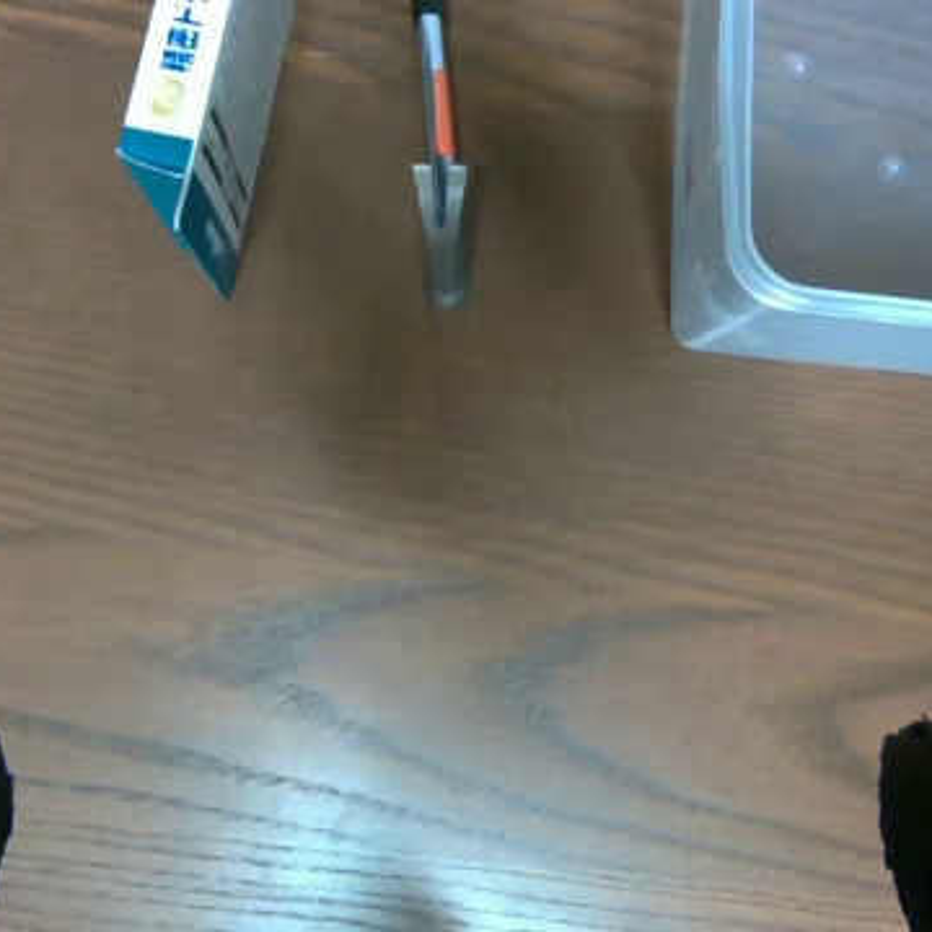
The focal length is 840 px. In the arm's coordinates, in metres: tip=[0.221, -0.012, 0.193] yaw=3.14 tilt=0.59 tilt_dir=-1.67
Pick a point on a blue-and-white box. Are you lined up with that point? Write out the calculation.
Blue-and-white box: pixel (213, 50)
Where the gripper would land: (426, 636)
Offset right in the image ≈ -0.064 m
Offset up in the image ≈ 0.170 m
Image right, in the arm's axes = (cos(yaw), sin(yaw)) = (cos(3.14), sin(3.14)) = (-1.000, 0.002)
Image up, in the arm's axes = (-sin(yaw), cos(yaw)) = (-0.002, -1.000)
Move = offset right * image right + offset up * image up = -0.064 * (-1.000, 0.002) + 0.170 * (-0.002, -1.000) = (0.064, -0.170) m
New position = tip + move = (0.221, -0.012) + (0.064, -0.170) = (0.285, -0.182) m
Distance to move = sqrt(0.064^2 + (-0.170)^2) = 0.182 m
Lined up (within 0.02 m)? 0.182 >= 0.02, so no
